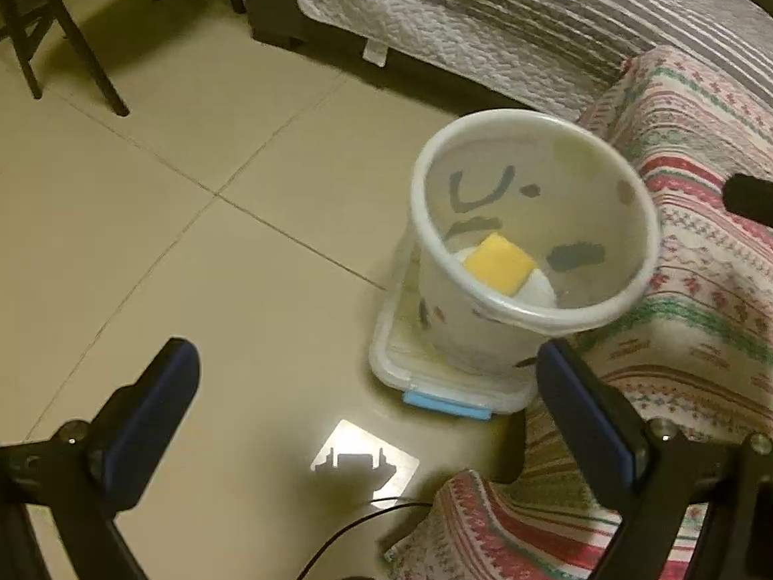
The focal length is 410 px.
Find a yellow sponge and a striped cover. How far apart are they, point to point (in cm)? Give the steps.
Yellow sponge: at (497, 263), depth: about 40.1 cm
Striped cover: at (705, 353), depth: about 18.4 cm
Gap in the image plane: about 9.2 cm
Depth gap = 40.1 - 18.4 = 21.7 cm
Total distance = sqrt(gap in the image plane^2 + depth gap^2) = sqrt(9.2^2 + 21.7^2) = 23.6 cm
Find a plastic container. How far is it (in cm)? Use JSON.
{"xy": [534, 178], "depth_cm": 35.6}
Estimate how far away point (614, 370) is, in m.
0.221
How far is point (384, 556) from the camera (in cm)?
34.9
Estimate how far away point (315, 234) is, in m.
0.598
